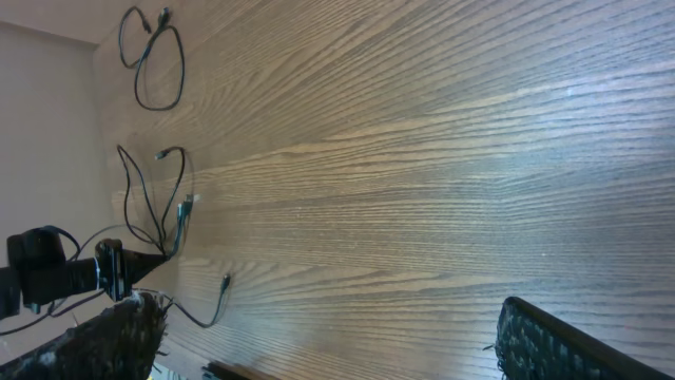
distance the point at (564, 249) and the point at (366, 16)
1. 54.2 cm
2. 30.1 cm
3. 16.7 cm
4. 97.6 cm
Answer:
2
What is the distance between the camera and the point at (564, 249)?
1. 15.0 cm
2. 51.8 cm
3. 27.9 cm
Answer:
3
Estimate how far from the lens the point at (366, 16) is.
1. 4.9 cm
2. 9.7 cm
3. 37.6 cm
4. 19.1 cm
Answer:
3
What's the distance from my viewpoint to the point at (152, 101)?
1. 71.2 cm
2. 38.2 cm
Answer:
1
